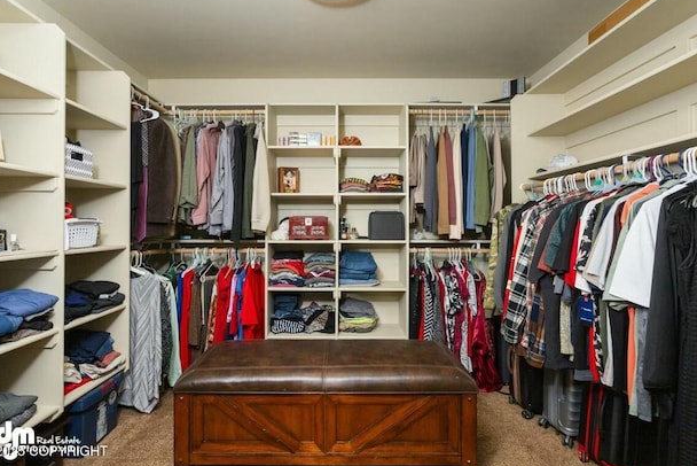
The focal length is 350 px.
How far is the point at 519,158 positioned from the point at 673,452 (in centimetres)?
184

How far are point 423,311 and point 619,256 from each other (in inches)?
55.9

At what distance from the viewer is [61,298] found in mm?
1645

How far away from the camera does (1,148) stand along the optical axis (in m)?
1.53

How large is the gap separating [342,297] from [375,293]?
29 cm

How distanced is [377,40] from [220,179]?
4.79 ft

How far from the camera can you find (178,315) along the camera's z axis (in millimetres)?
2507

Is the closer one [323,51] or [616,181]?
[616,181]

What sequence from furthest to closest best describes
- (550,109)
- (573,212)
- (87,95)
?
1. (550,109)
2. (87,95)
3. (573,212)

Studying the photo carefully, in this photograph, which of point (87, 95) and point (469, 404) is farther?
point (87, 95)

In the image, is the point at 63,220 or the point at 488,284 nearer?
the point at 63,220

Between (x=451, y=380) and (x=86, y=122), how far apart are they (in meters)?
2.33

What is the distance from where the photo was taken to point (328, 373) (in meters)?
1.46

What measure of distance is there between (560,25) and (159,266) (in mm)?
3385

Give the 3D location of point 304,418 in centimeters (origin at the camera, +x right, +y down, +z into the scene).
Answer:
(-18, 75, 144)

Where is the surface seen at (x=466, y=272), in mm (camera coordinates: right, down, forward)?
(870, 292, 2621)

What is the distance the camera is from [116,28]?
7.54 ft

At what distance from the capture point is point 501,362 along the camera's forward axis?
8.44 feet

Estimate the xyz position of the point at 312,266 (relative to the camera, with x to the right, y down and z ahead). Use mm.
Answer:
(-277, 260, 2735)

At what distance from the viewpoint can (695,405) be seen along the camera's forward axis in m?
1.12

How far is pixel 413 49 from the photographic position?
2.54 metres

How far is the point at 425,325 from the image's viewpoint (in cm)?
255

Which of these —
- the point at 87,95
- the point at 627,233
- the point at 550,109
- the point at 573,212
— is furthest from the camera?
the point at 550,109
